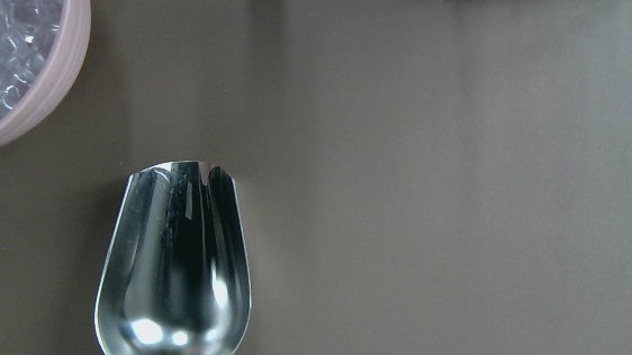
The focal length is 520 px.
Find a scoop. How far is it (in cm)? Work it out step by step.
Location: (173, 296)
Edge pixels: (98, 296), (245, 328)
Size in pixels = √((245 - 98)² + (328 - 296)²) = 150 px
Real size ≈ 9.6 cm
Depth = focal length × real size / size in pixels = 520 × 9.6 / 150 = 33.3 cm
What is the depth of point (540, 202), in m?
0.39
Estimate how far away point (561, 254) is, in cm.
38.6
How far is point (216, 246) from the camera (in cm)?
35.4
